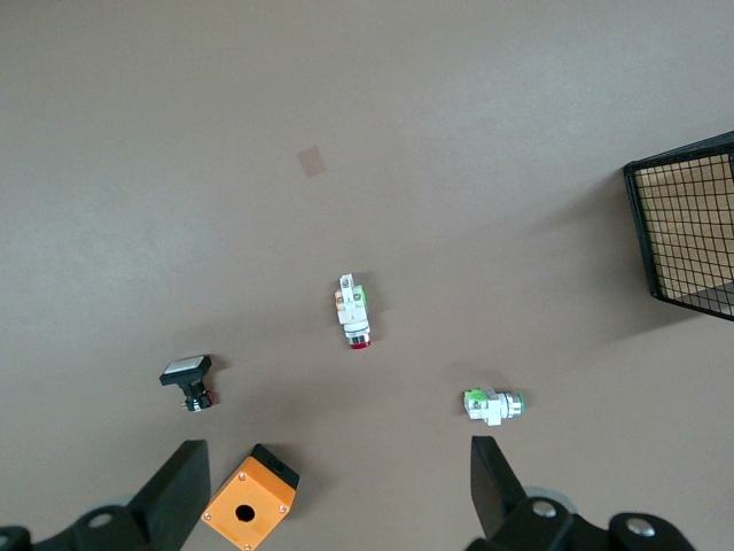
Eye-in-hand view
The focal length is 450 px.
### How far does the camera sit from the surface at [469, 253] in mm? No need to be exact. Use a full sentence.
Relative to the camera, the surface at [469, 253] sits at a depth of 509 millimeters.

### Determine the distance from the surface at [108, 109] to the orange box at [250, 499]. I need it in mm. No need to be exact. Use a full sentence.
The straight-line distance between the surface at [108, 109] and the orange box at [250, 499] is 463 millimeters.

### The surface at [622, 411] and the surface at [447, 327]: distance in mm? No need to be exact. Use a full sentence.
The actual distance between the surface at [622, 411] and the surface at [447, 327] is close to 237 millimeters.

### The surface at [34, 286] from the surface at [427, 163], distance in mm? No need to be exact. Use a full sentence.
The direct distance between the surface at [34, 286] and the surface at [427, 163] works out to 484 millimeters.

